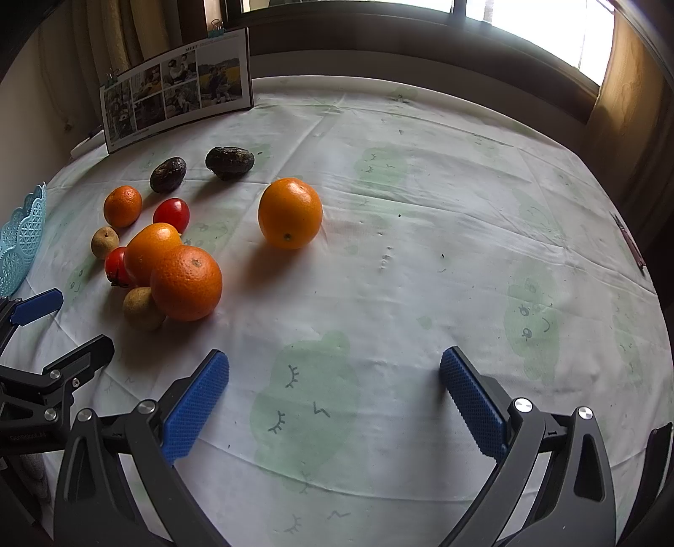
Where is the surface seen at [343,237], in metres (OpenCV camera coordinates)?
(0.005, -0.024, 0.154)

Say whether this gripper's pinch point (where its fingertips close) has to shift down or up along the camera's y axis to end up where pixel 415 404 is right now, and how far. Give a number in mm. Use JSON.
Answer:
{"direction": "down", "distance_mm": 19}

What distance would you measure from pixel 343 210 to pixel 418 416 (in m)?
0.131

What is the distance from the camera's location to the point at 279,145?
0.227 m

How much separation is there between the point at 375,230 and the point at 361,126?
169 millimetres

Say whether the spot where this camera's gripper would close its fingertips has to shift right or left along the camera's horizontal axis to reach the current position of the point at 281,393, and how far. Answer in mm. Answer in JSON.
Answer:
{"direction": "left", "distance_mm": 24}

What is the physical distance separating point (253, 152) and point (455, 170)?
19.1cm

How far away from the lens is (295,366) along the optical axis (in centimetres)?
11.1

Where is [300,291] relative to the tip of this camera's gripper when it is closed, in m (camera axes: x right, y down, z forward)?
(-0.019, -0.029, 0.004)

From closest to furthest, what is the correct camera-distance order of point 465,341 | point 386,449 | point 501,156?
point 386,449, point 465,341, point 501,156

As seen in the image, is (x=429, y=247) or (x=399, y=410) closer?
(x=399, y=410)

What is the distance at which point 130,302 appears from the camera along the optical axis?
4.08 inches

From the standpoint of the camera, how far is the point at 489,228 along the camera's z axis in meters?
0.160

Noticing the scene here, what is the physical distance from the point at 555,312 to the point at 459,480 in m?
0.118

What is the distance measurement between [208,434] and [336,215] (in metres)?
0.146

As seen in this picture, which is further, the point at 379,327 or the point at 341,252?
the point at 341,252

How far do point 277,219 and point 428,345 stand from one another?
0.097m

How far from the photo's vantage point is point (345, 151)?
21.7 centimetres

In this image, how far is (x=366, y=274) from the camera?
0.139 metres

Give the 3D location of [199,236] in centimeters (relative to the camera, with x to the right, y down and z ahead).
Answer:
(-9.3, -2.8, 15.9)

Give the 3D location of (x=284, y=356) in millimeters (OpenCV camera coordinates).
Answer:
(-23, 36, 113)

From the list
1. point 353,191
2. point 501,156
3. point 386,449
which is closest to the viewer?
point 386,449

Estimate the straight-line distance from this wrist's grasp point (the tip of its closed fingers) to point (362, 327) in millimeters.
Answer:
19

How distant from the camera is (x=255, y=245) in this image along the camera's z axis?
0.152 meters

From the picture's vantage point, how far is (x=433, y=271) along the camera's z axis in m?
0.139

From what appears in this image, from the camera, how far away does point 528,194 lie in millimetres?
191

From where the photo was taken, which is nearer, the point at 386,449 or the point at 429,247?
the point at 386,449
